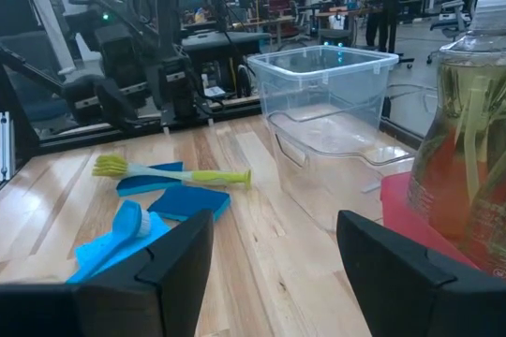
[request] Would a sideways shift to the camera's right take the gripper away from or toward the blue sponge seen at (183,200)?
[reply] away from
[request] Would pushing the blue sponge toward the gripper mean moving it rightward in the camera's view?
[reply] yes
